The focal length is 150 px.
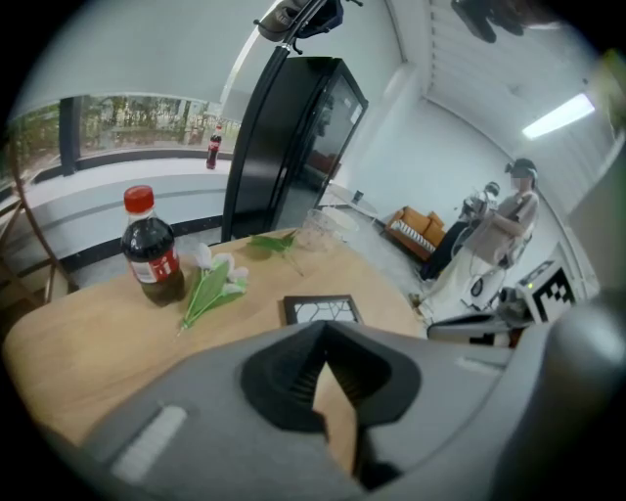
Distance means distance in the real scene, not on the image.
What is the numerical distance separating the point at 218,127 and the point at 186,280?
78.5cm

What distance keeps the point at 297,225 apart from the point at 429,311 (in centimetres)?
123.1

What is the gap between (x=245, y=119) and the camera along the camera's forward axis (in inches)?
13.77

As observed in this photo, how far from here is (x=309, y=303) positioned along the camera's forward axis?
0.246m

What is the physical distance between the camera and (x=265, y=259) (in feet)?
0.941

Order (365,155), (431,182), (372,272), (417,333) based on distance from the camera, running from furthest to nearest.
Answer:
1. (431,182)
2. (365,155)
3. (372,272)
4. (417,333)

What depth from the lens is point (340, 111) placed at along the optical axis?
0.483m

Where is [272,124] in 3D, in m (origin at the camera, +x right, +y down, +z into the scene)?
(-0.180, -0.481, 0.471)

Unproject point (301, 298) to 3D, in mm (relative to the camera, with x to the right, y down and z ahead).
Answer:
(-28, 90, 243)

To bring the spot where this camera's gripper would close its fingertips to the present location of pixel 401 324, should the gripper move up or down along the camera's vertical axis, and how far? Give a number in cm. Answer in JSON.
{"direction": "down", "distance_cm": 14.1}

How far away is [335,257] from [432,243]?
2606 millimetres

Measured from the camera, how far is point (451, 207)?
1.949 m

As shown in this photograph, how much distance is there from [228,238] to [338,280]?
1.767 feet

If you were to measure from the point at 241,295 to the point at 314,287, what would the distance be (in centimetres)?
14.1

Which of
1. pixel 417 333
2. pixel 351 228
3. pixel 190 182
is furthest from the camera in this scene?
pixel 351 228

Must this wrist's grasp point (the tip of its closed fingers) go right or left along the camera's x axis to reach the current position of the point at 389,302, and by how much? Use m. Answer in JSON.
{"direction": "right", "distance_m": 0.185}

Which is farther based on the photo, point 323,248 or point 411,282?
point 411,282

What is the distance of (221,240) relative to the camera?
612mm

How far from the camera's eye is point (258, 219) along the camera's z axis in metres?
0.672

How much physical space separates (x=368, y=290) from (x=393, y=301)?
0.091 metres

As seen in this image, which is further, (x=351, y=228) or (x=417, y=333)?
(x=351, y=228)

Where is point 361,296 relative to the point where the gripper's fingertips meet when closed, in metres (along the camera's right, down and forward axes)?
(0.095, 0.064, 0.221)

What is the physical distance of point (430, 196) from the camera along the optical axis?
2.090 meters

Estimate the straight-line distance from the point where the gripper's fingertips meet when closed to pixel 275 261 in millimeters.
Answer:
210

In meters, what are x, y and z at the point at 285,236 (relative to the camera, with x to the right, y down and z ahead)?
(-0.083, -0.025, 0.368)

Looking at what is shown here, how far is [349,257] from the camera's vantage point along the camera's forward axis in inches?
17.36

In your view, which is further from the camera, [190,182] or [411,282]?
[411,282]
